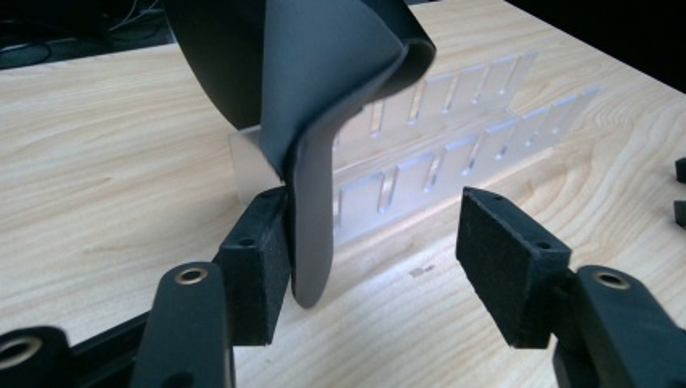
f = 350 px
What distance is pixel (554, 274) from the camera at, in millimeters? 74
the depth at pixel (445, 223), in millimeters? 301
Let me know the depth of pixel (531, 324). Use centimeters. 7.8
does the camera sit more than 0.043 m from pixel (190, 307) Yes.
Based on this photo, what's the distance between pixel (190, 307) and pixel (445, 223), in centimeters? 26.5
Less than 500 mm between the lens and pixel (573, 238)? Yes.
